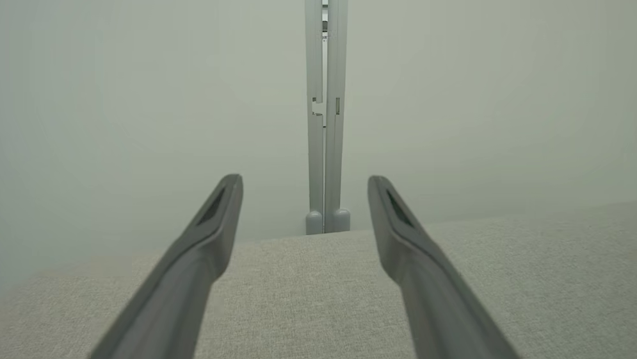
Give me the range from the camera to the twin grey post near <325, 109>. A rough figure will do. 648 mm from the camera.
Quick one: depth of pixel <284, 34>? A rough figure will do. About 580 mm from the camera.
Which of pixel <66, 232> or pixel <213, 21> is the shorter distance from the camera? Looks like pixel <213, 21>.
Report the depth value at pixel <282, 298>. A rough figure will do. It's 314 mm away.
Need depth of pixel <576, 190> from the camera. A rough figure will do. The camera is 832 mm from pixel <576, 190>.
Along the viewing direction, how far away is pixel <334, 158>? A rough figure will do. Somewhere near 692 mm.
